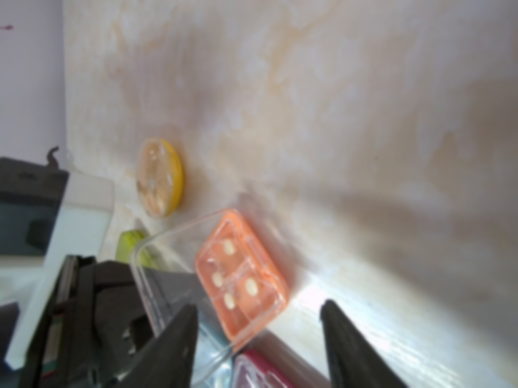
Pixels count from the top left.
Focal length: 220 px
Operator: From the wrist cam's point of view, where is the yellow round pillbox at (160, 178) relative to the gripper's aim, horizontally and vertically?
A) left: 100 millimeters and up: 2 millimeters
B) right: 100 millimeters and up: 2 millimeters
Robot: A)
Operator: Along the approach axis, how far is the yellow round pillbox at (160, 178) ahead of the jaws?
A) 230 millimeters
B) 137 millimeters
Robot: B)
